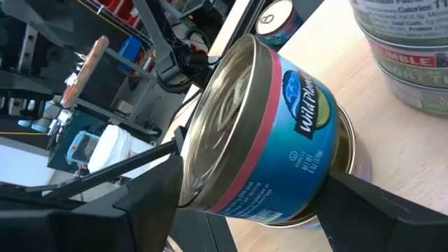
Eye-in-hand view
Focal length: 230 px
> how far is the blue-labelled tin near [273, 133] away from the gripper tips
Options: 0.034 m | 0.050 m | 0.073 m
0.034 m
